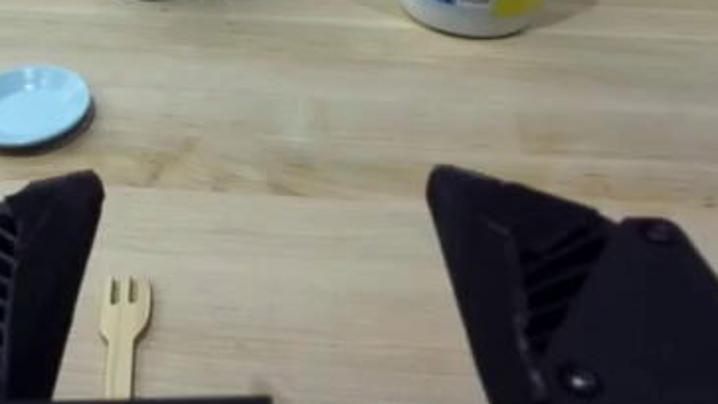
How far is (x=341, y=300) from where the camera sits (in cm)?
35.5

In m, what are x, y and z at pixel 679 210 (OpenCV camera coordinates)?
(0.173, 0.003, 0.425)

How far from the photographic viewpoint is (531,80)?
1.648 feet

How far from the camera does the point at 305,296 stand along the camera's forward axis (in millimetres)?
355

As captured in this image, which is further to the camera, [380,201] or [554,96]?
[554,96]

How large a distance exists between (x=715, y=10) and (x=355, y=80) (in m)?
0.31

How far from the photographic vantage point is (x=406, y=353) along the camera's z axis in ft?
1.11

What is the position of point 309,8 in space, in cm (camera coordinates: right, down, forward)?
(-3.8, -14.8, 54.5)

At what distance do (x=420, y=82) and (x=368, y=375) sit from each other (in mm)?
226

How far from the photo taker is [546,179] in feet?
1.42

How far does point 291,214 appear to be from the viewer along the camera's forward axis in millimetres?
391

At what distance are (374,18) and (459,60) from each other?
0.250ft

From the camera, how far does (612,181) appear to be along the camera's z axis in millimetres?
437

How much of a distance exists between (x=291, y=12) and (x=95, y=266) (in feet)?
0.89

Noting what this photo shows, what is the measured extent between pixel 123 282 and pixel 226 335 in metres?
0.06

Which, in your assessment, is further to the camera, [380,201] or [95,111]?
[95,111]

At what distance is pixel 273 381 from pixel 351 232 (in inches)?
3.78

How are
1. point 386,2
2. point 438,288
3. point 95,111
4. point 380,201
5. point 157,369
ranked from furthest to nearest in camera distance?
point 386,2
point 95,111
point 380,201
point 438,288
point 157,369

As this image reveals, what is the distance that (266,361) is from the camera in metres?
0.33

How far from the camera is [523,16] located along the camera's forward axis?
0.53 m

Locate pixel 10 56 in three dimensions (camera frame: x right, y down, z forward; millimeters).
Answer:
(-241, -100, 469)

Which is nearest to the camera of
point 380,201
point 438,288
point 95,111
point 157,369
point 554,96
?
point 157,369

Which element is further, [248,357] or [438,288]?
[438,288]
